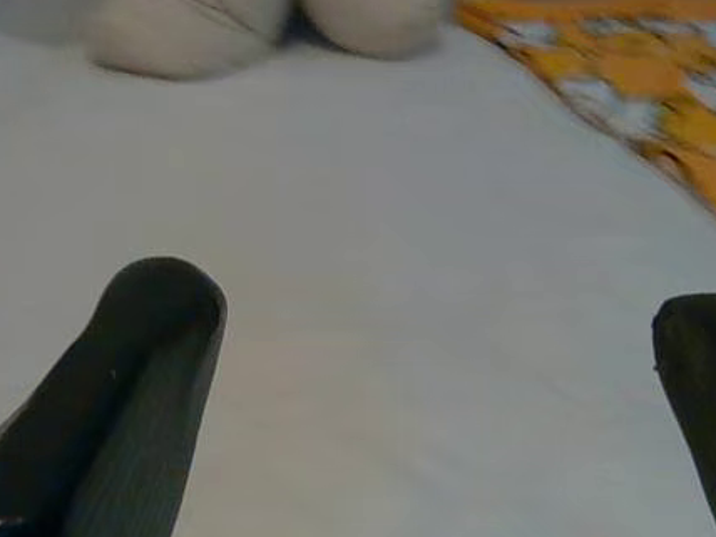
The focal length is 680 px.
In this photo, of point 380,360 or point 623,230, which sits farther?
point 623,230

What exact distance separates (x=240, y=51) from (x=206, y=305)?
837mm

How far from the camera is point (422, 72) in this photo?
0.876 meters

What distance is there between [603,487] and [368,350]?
167 millimetres

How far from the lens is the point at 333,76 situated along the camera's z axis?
0.862 metres

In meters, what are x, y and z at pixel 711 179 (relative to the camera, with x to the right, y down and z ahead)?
(0.333, -0.083, 0.629)

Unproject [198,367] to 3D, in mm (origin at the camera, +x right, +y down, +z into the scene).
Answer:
(-22, 13, 95)

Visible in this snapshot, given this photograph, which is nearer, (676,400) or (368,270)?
(676,400)

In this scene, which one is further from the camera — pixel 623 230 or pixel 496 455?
pixel 623 230

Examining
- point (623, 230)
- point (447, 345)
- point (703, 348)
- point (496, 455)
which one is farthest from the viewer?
point (623, 230)

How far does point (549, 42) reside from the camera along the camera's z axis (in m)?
0.947

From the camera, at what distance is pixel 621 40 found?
96.1cm

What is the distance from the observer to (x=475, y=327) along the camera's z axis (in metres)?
0.477

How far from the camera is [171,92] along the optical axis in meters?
0.820

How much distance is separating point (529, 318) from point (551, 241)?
0.344 feet

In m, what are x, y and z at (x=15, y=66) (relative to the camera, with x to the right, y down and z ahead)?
(-0.432, -0.256, 0.875)

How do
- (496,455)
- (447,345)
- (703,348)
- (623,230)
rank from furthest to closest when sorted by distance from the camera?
(623,230)
(447,345)
(496,455)
(703,348)

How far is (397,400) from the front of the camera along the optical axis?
421mm

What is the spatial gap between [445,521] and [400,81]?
0.620 metres

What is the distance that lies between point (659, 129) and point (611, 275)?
0.286m

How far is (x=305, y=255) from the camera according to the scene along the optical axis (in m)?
0.543

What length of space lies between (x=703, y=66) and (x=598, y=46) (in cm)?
14.1

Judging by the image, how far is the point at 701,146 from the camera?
689 mm
